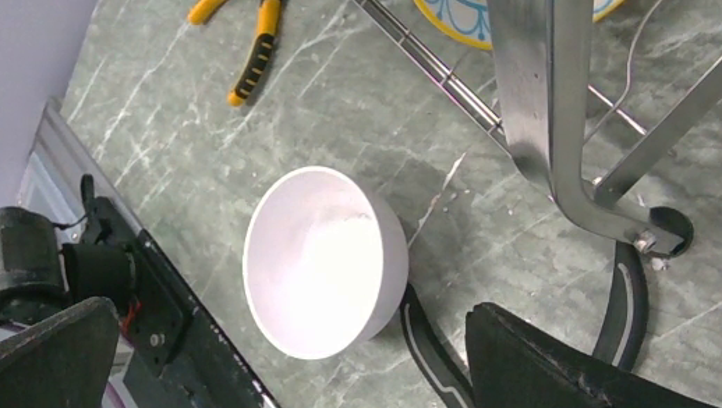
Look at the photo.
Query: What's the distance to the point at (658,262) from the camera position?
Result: 28.3 centimetres
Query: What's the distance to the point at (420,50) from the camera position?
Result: 37.9 centimetres
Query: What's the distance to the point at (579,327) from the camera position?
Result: 30.0 centimetres
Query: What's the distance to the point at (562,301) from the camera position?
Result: 30.7 centimetres
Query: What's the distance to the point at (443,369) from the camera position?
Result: 33.1 centimetres
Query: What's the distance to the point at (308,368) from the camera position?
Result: 40.7 centimetres
